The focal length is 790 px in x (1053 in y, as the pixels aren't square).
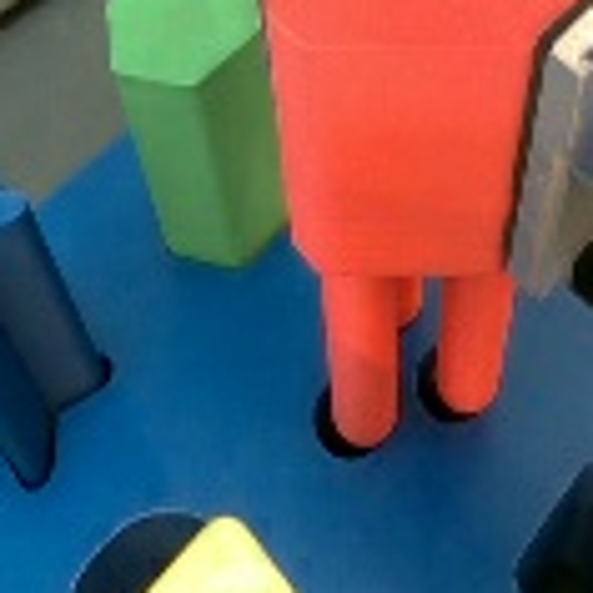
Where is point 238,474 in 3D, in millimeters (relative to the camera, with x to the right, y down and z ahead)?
(-14, 32, 193)

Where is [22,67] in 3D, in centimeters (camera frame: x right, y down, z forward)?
(-11.9, -7.5, 35.5)

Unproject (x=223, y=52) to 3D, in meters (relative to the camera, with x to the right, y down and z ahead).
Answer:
(-0.017, -0.043, 0.187)

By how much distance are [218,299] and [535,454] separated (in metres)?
0.09

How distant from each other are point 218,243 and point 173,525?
2.26 inches

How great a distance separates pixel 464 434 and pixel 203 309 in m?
0.07

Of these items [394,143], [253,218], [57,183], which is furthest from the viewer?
[57,183]

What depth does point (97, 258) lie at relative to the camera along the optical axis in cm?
23.1

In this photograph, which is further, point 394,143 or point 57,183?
point 57,183

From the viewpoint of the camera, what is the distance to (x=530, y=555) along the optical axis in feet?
0.59

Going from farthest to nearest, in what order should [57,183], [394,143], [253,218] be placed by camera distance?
[57,183] > [253,218] > [394,143]

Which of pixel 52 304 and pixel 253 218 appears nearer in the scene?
pixel 52 304

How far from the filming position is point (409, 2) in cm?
11.2

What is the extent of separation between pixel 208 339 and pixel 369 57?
113 millimetres

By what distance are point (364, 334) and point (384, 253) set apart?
0.03 m

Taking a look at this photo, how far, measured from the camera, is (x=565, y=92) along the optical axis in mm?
105

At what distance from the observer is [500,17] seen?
4.33 inches

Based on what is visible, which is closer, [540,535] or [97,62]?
[540,535]

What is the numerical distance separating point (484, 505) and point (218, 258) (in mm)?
89

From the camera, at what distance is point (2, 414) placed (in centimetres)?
18.3

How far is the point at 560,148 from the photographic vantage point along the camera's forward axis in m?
0.11

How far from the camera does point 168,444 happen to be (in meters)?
0.20

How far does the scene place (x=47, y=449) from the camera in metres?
0.20
